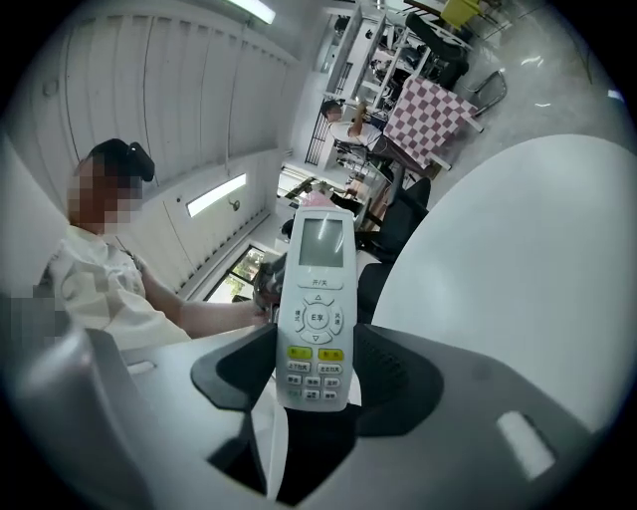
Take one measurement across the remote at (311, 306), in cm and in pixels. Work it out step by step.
Physical span ≈ 5.2 cm
Edge pixels: (280, 306), (356, 308)
Apparent span = √((356 − 280)² + (308 − 306)²) = 76 px
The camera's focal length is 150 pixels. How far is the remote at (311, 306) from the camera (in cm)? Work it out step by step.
Depth = focal length × physical span / apparent span = 150 × 5.2 / 76 = 10.3 cm
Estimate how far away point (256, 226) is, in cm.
380.6
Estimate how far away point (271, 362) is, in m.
0.084
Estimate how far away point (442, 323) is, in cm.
16.3
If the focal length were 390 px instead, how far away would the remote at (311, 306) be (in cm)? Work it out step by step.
Depth = focal length × physical span / apparent span = 390 × 5.2 / 76 = 26.7 cm
